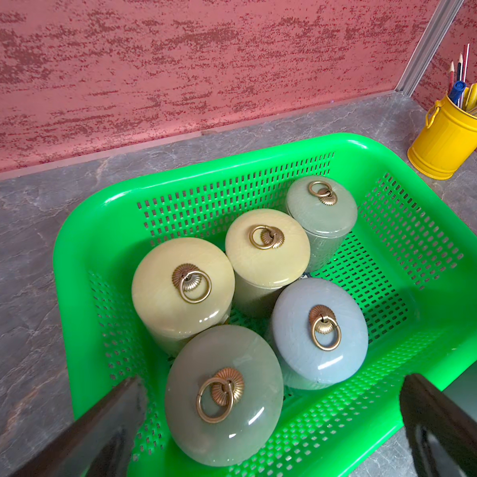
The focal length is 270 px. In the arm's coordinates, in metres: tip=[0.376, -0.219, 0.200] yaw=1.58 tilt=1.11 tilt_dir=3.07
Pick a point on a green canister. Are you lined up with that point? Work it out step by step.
Green canister: pixel (223, 429)
Spot straight below the gripper: (247, 415)
Error right in the picture ≈ -0.014 m
Error up in the picture ≈ -0.008 m
Picture right, in the arm's axes = (cos(yaw), sin(yaw)) = (cos(1.58), sin(1.58)) = (-0.009, 1.000)
Picture up, in the arm's axes = (-sin(yaw), cos(yaw)) = (-1.000, -0.009)
Move = error right * picture right + error up * picture up = -0.014 * (-0.009, 1.000) + (-0.008) * (-1.000, -0.009) = (0.008, -0.014) m
Goal = tip + move = (0.376, -0.219) + (0.008, -0.014) = (0.384, -0.233) m
Length of the move = sqrt(0.008^2 + (-0.014)^2) = 0.016 m
Lined up (within 0.02 m)? 0.016 < 0.02, so yes
